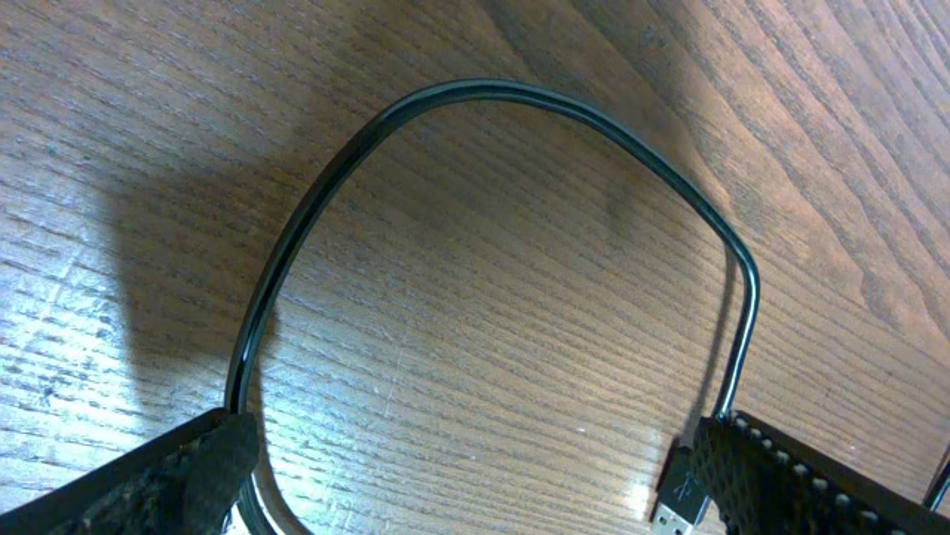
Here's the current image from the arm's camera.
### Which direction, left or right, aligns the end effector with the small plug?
Right

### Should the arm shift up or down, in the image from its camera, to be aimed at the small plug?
Down

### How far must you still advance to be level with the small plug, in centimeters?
Roughly 4.2 cm

